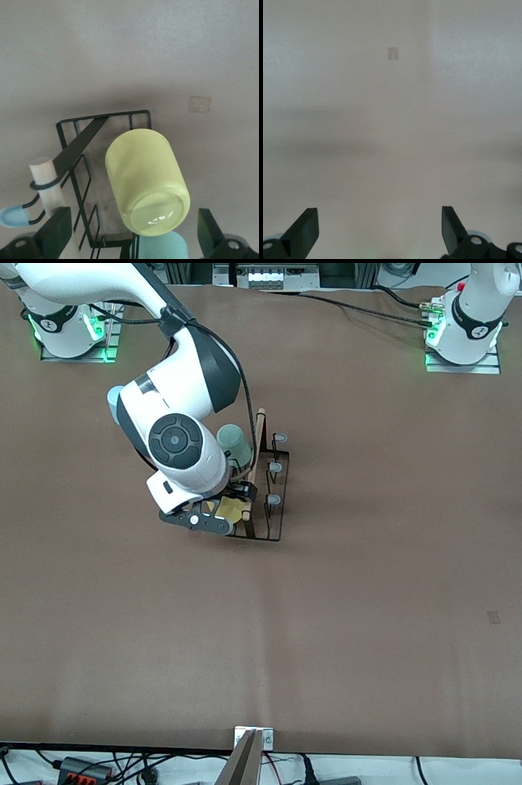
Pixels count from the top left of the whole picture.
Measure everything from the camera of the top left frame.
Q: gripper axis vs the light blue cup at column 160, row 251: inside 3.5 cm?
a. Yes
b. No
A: b.
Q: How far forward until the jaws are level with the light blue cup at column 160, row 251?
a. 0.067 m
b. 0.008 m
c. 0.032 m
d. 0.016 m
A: a.
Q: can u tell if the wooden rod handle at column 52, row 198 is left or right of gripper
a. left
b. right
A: a.
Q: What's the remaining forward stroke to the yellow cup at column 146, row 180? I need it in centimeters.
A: 1.3 cm.
